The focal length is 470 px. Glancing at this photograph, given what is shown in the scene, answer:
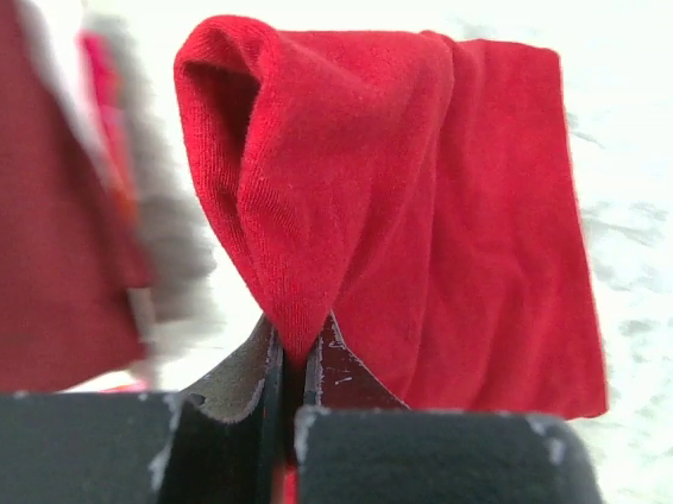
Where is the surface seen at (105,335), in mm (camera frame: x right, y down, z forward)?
(-111, 40, 218)

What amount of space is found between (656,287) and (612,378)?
0.217ft

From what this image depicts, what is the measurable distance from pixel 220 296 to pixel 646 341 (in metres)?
0.282

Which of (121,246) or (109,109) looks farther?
(109,109)

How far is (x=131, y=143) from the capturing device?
313 mm

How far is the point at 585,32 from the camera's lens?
0.307 metres

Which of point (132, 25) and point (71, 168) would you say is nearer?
point (71, 168)

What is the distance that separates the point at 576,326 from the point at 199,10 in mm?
318

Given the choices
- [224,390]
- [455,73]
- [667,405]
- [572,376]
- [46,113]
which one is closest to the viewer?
[224,390]

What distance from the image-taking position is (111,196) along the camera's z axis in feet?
0.753

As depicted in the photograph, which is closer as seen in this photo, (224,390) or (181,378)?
(224,390)

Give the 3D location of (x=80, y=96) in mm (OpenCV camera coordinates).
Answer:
(-133, -81, 237)

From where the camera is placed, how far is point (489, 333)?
26.8 cm

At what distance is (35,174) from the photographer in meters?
0.218

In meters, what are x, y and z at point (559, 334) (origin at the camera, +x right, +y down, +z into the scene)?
(0.134, 0.050, 0.280)

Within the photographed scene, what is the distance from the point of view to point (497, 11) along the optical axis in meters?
0.309

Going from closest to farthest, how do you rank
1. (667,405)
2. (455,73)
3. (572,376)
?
(455,73), (572,376), (667,405)

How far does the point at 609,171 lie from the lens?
1.006ft

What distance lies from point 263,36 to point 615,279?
11.51 inches

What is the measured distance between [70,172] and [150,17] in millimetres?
152

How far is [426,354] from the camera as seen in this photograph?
0.818 feet

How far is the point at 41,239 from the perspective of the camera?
21.6cm

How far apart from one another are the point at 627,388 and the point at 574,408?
0.163 ft
